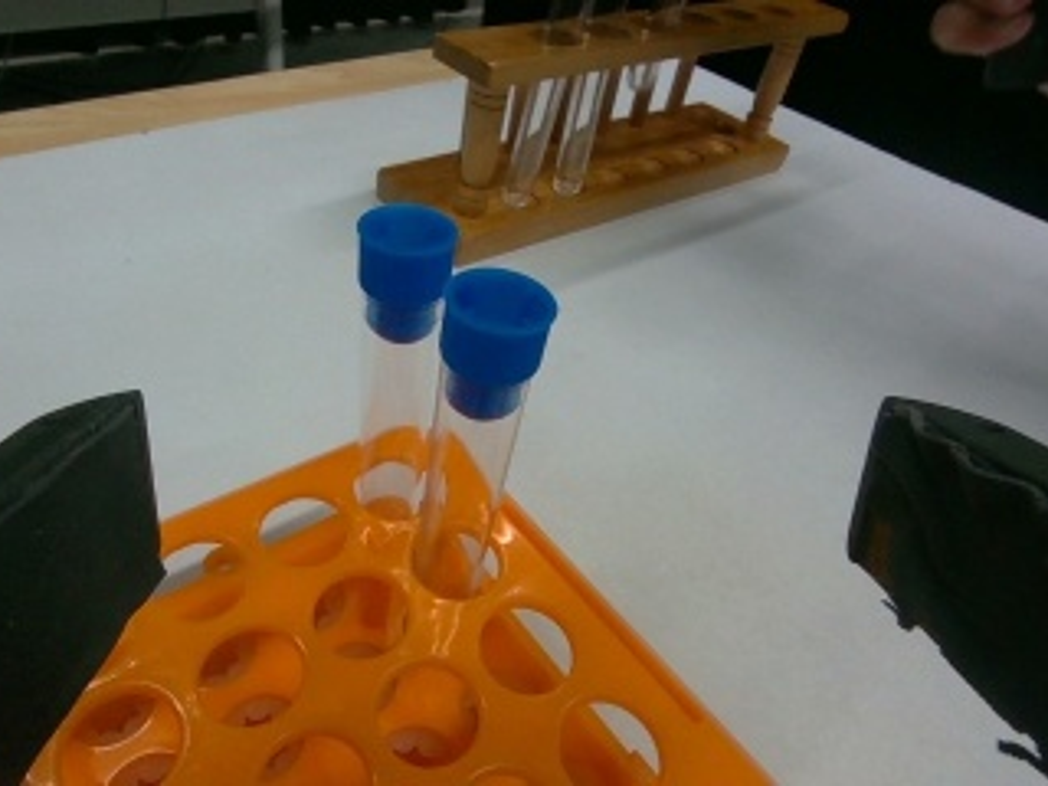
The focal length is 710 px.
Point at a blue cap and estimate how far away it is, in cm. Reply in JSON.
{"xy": [407, 234], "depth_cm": 11.5}
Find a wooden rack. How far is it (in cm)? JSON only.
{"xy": [679, 152], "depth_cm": 39.2}
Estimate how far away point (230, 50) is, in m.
2.080
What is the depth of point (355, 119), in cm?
40.7
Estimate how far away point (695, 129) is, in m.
0.417
